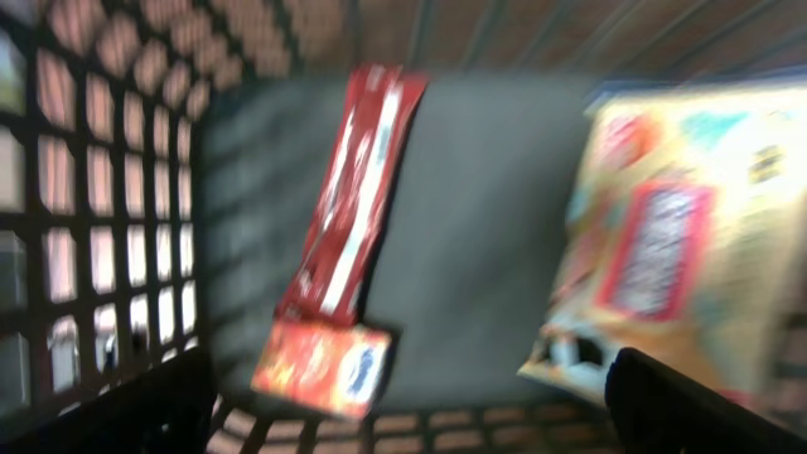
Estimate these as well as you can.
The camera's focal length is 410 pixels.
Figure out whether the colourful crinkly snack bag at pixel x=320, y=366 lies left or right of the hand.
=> left
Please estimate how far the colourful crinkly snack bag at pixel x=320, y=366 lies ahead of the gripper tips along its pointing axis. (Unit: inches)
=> 4.7
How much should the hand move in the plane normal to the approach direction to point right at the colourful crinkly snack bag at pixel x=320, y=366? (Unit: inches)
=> left by 2.1, down by 4.6
